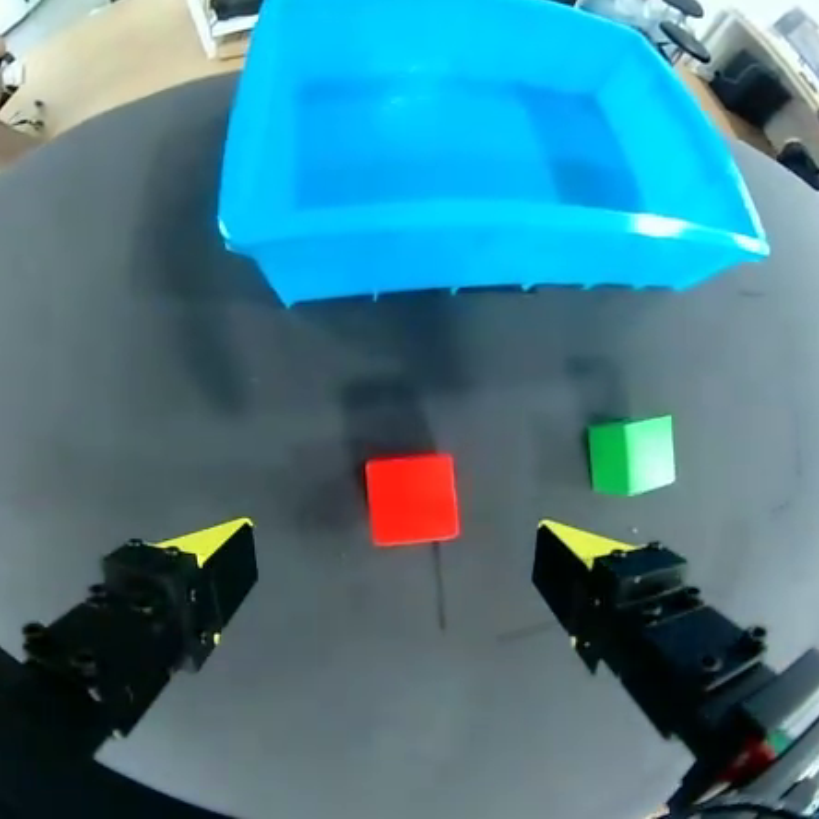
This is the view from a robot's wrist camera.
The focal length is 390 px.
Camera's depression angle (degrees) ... 82 degrees
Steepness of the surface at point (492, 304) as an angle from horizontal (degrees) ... 0 degrees
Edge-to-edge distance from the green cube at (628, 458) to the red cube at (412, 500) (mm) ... 69 mm
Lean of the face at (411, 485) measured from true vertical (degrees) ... 87 degrees
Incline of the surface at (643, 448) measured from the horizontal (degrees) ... 2 degrees
